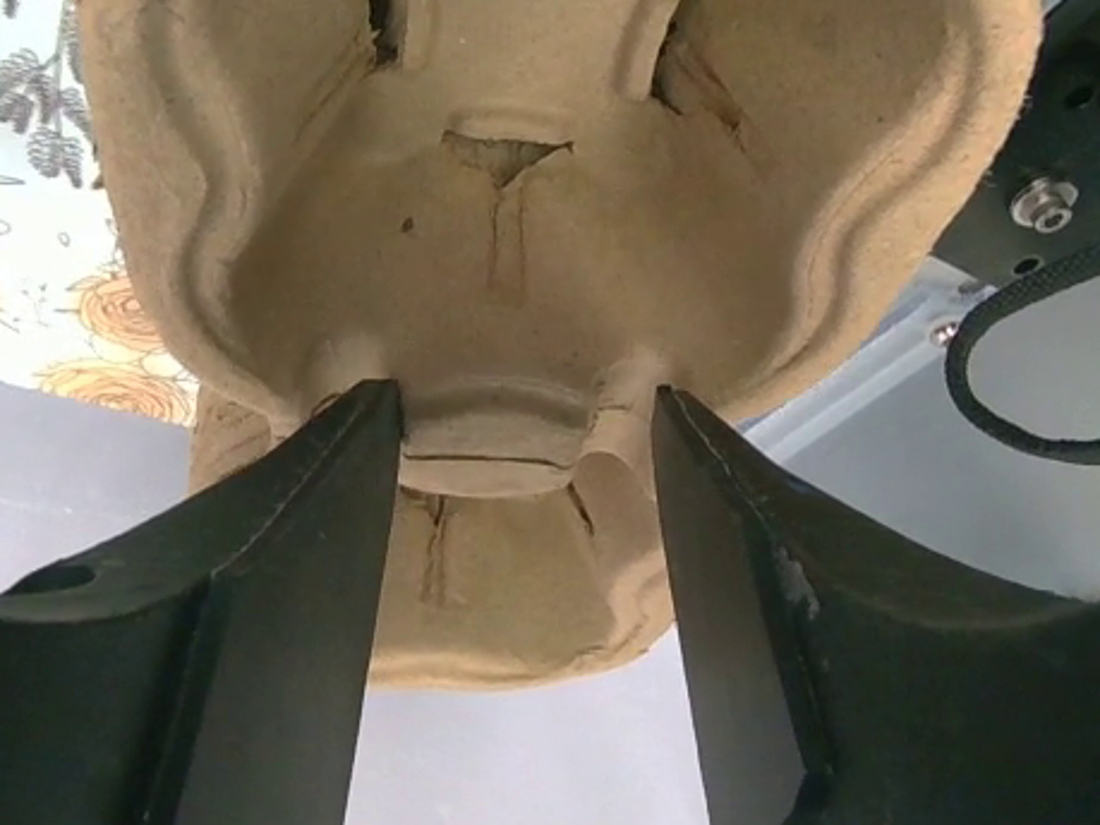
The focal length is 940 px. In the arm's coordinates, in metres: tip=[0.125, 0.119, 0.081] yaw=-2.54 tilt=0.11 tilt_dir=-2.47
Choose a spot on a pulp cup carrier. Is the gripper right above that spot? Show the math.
Pulp cup carrier: pixel (554, 188)
Spot straight below the gripper: (524, 393)
Error right in the picture ≈ 0.008 m
Error up in the picture ≈ 0.014 m
Picture right, in the arm's axes = (cos(yaw), sin(yaw)) = (cos(-2.54), sin(-2.54)) = (-0.824, -0.566)
Picture up, in the arm's axes = (-sin(yaw), cos(yaw)) = (0.566, -0.824)
Move = error right * picture right + error up * picture up = 0.008 * (-0.824, -0.566) + 0.014 * (0.566, -0.824) = (0.001, -0.016) m
New position = tip + move = (0.125, 0.119) + (0.001, -0.016) = (0.126, 0.103) m
Length of the move = sqrt(0.001^2 + (-0.016)^2) = 0.016 m
Lined up (within 0.02 m)? 0.016 < 0.02, so yes
